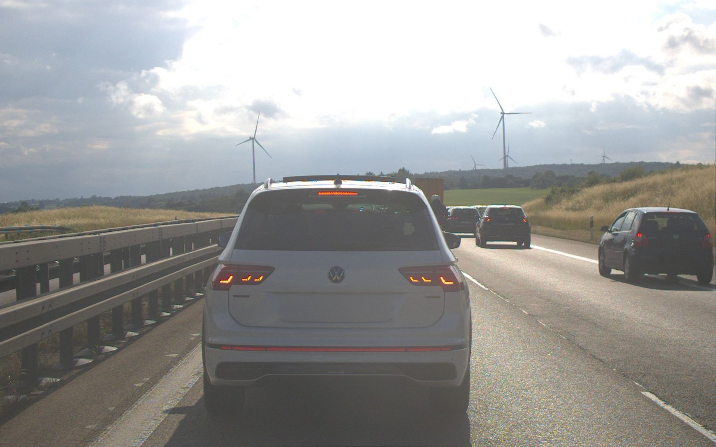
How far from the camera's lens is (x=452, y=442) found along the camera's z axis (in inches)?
317

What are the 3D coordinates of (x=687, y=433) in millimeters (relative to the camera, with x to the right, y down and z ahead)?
(2157, 1384, 8305)

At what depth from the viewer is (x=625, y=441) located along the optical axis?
8.05m

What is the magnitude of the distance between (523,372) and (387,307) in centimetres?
330

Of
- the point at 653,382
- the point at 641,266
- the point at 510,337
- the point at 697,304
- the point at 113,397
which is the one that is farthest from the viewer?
the point at 641,266

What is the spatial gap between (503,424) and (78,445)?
111 inches

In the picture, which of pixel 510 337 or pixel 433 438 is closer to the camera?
pixel 433 438

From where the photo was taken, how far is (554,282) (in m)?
23.8

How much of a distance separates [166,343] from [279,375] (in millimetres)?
5822

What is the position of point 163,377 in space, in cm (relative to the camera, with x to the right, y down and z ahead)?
(-164, 134, 1090)

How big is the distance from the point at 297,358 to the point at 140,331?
8.46m

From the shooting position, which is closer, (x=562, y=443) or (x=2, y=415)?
(x=562, y=443)

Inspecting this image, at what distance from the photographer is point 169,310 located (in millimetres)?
18005

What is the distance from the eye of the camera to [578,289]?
862 inches

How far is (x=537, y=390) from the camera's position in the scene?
33.6 ft

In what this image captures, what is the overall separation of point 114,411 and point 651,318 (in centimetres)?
920

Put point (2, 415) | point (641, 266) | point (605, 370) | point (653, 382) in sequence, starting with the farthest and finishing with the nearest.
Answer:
point (641, 266) > point (605, 370) > point (653, 382) > point (2, 415)

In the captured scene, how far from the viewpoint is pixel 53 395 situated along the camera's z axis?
10541 millimetres

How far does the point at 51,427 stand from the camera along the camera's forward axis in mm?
8668

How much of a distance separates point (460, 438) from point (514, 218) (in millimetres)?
35924

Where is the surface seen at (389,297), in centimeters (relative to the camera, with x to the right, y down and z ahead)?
(21, 49, 794)

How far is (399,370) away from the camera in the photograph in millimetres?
7878

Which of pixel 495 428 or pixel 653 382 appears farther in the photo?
pixel 653 382
